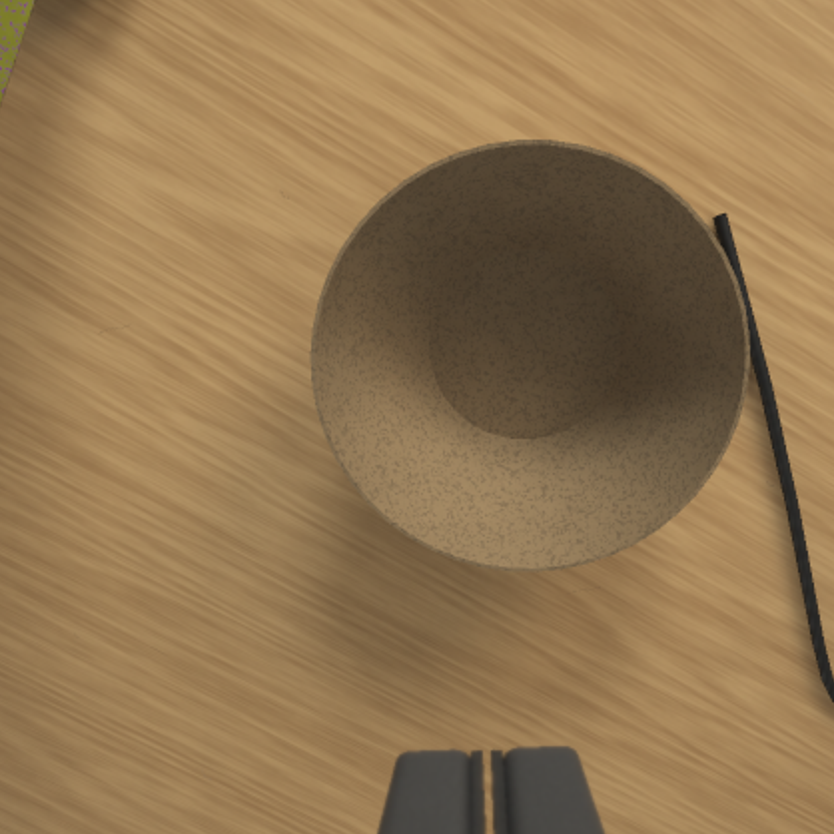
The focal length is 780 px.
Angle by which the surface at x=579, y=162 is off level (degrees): 63
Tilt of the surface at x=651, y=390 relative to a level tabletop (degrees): 52
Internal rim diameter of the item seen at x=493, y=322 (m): 0.164
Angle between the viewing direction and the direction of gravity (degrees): 17
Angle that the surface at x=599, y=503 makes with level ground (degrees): 56
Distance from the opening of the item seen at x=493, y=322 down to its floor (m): 0.057
